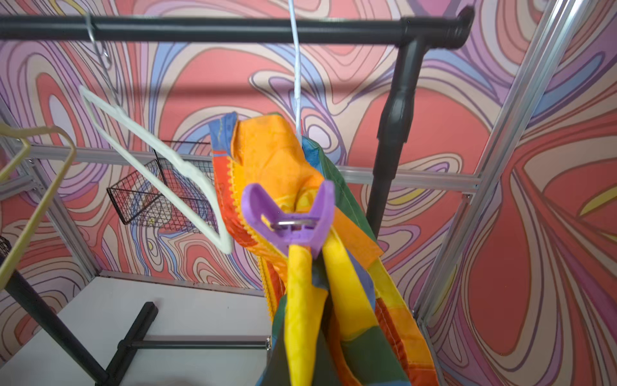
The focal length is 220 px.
The surface at 234,289 lies at roughly 77.3 centimetres from the camera.
The surface at 485,299 and the surface at 248,371 are 59.0 centimetres apart.
Taking the surface at 248,371 as the reference, the surface at 116,263 is farther away by 24.7 centimetres.
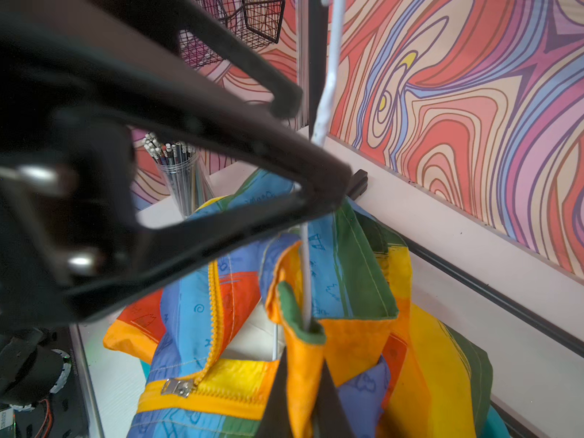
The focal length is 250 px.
The surface at 462,415 lies at roughly 19.5 centimetres from the camera.
The surface at 407,25 and the surface at 570,418 are 65.7 centimetres apart.
Taking the surface at 570,418 as the reference, the surface at 403,117 is farther away by 27.8 centimetres.
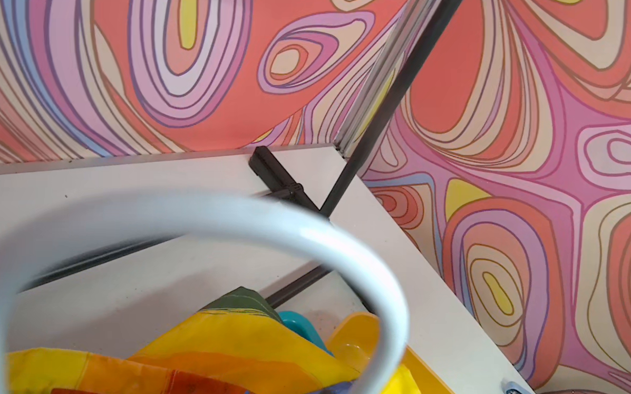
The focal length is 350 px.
The surface at 573,88 lies at roughly 58.3 centimetres from the camera.
The surface at 479,253 and the surface at 512,82 are 32.9 centimetres apart.
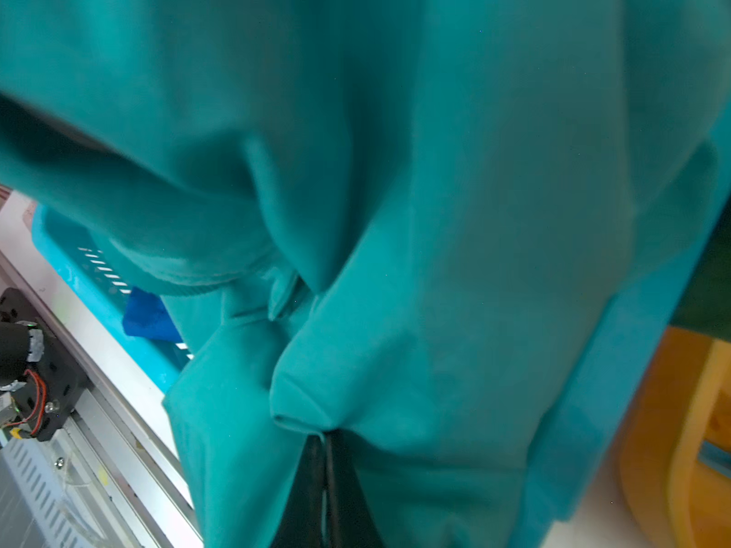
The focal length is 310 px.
The surface at 60,345 lies at roughly 29.6 centimetres from the camera.
The surface at 2,283 and the surface at 146,390 are 30.4 centimetres apart.
